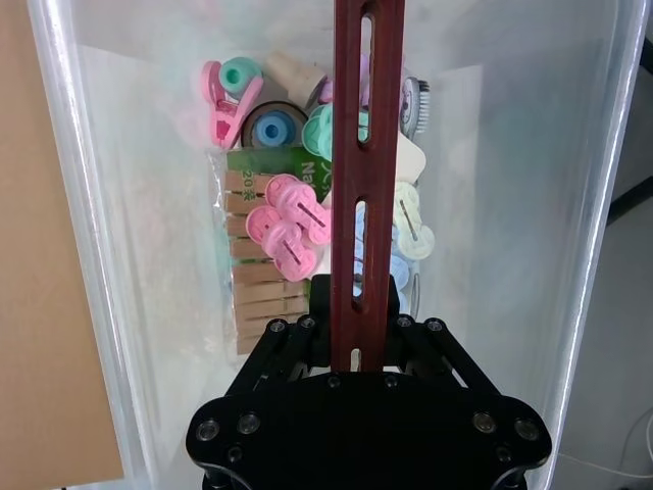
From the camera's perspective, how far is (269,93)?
0.280 meters

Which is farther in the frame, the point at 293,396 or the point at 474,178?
the point at 474,178

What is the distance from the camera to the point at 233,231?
0.870 feet

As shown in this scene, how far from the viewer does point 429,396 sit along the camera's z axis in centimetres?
11.7

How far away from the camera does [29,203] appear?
31.3 centimetres

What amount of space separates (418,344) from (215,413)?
7.4 centimetres

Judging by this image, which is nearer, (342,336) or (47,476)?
(342,336)

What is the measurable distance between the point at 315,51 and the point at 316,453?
26.9cm

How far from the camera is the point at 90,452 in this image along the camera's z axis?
383mm

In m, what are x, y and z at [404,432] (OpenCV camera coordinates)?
(0.021, 0.050, 0.106)

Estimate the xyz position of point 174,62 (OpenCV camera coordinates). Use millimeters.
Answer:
(-103, -126, 275)

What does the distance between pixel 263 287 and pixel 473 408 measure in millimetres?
184

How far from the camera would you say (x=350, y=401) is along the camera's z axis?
0.115 meters

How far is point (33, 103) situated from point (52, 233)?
0.100 metres

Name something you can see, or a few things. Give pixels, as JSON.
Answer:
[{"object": "reddish-brown wooden bar handle", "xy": [365, 153]}]

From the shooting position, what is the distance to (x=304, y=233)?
0.255 meters

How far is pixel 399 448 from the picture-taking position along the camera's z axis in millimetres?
102
